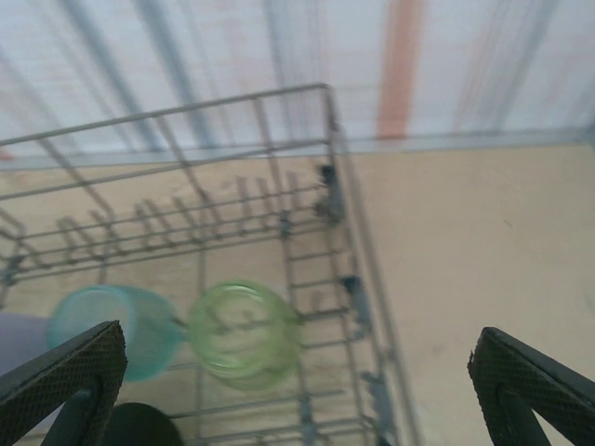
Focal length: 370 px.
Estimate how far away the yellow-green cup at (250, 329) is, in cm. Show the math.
Actual size ~ 6.6 cm
Opposite edges: (208, 372), (282, 299)
Apparent size = sqrt((282 - 208)**2 + (372 - 299)**2) = 104 px
Depth = focal length * actual size / apparent size = 370 * 6.6 / 104 = 23.5 cm
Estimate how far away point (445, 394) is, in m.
0.32
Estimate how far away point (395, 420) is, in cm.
31.1
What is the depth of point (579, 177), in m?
0.42
